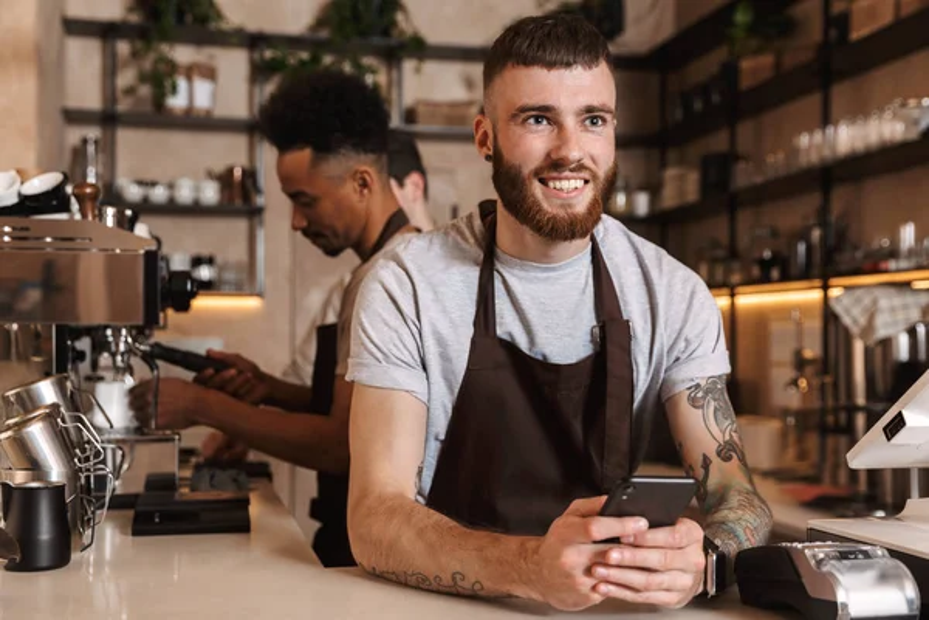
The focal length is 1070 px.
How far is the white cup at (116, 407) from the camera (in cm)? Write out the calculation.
Opposite edges: (115, 380), (115, 429)
Actual size: about 9.5 cm
Size in pixels = 429 - 380 = 49 px
Distance from the camera = focal length * actual size / size in pixels = 1070 * 9.5 / 49 = 207.4 cm
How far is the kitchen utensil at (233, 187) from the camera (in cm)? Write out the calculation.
Opposite edges: (207, 175), (256, 175)
Actual size: about 24.6 cm
Size in pixels = 256 - 207 = 49 px
Distance from the camera = focal length * actual size / size in pixels = 1070 * 24.6 / 49 = 537.2 cm
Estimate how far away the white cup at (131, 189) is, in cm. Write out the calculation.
Opposite edges: (117, 190), (145, 190)
Actual size: about 13.5 cm
Size in pixels = 145 - 117 = 28 px
Distance from the camera = focal length * actual size / size in pixels = 1070 * 13.5 / 28 = 515.9 cm
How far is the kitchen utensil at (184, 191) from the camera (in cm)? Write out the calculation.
Opposite edges: (184, 177), (184, 205)
Actual size: about 14.0 cm
Size in pixels = 205 - 177 = 28 px
Distance from the camera = focal length * actual size / size in pixels = 1070 * 14.0 / 28 = 535.0 cm
